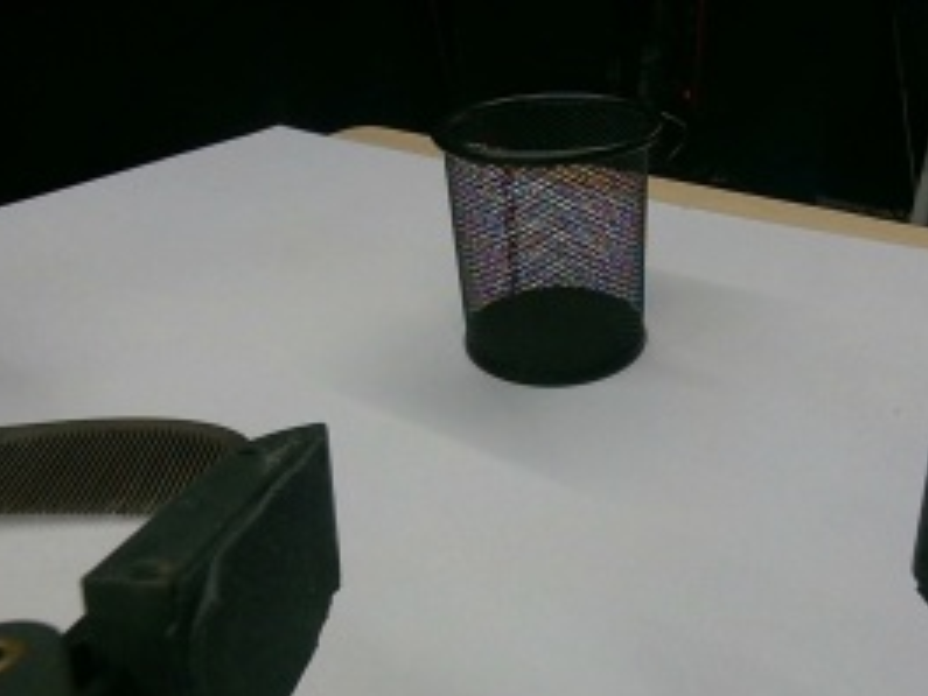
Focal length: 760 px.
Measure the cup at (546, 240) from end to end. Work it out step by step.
Physical size ≈ 12.4 cm
Opposite edges: (546, 96), (546, 382)
Size in the image = 382 - 96 = 286 px
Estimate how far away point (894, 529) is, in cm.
25.0
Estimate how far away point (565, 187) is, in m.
0.273
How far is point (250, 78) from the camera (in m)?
1.434
